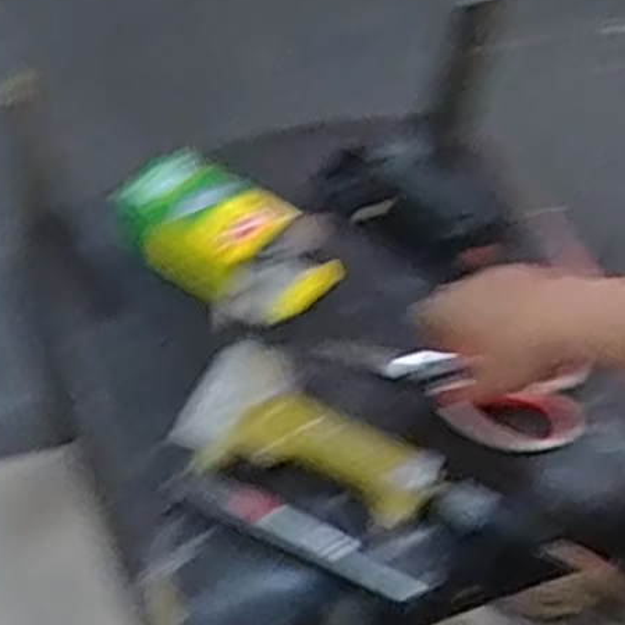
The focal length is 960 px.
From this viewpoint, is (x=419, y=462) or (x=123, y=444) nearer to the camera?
(x=419, y=462)

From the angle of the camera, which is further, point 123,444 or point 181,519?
point 123,444

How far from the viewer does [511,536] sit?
0.657 metres

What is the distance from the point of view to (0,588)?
41.23 inches

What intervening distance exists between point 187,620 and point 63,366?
0.262 m

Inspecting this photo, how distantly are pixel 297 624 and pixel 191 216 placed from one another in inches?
12.64

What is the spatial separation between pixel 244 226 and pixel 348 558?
10.88 inches

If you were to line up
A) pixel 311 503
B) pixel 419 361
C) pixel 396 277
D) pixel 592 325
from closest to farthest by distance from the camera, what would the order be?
pixel 592 325
pixel 311 503
pixel 419 361
pixel 396 277

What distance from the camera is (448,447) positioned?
0.709 metres

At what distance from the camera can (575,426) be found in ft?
2.309

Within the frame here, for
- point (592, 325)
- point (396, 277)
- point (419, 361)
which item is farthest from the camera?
point (396, 277)

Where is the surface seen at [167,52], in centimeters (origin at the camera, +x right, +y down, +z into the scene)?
(-25.9, -46.2, 172.0)

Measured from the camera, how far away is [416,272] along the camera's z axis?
809 millimetres

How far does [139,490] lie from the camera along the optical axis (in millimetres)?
654

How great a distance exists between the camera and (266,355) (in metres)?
0.684

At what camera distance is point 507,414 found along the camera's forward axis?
0.706 m

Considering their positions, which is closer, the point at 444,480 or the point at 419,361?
the point at 444,480

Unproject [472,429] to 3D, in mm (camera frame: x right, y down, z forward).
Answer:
(116, 86, 707)

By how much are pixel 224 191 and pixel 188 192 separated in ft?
0.096

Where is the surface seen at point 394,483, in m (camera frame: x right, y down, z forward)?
(0.056, 0.117, 0.653)

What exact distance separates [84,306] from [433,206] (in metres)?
0.354

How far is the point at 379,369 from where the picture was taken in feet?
2.424

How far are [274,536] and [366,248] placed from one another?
0.915ft
